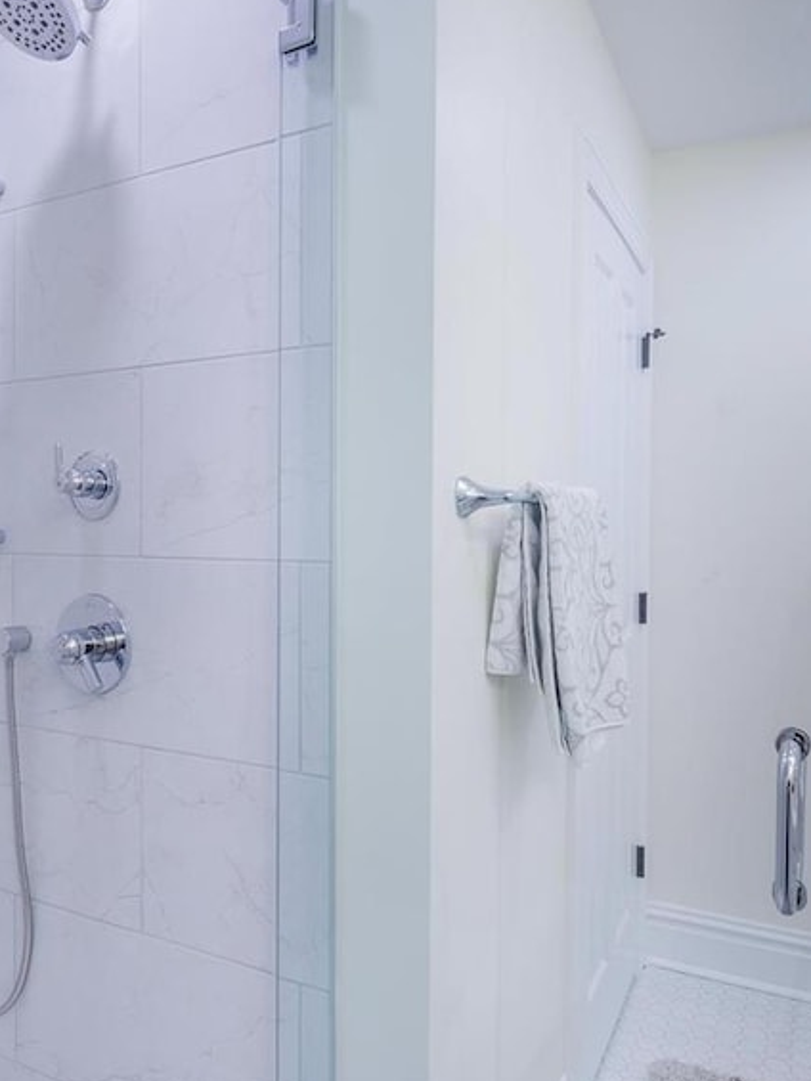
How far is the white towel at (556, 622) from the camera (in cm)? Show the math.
Edge pixels: (571, 489), (571, 753)
True size ≈ 34.7 cm
Size in the image = 753 − 489 = 264 px
Focal length ≈ 840 px
Depth = focal length × true size / size in the image = 840 × 34.7 / 264 = 110.4 cm
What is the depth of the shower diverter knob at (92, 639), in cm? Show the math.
Edge pixels: (93, 594), (93, 695)
True size ≈ 15.5 cm
Size in the image = 695 − 594 = 101 px
Depth = focal length × true size / size in the image = 840 × 15.5 / 101 = 128.9 cm
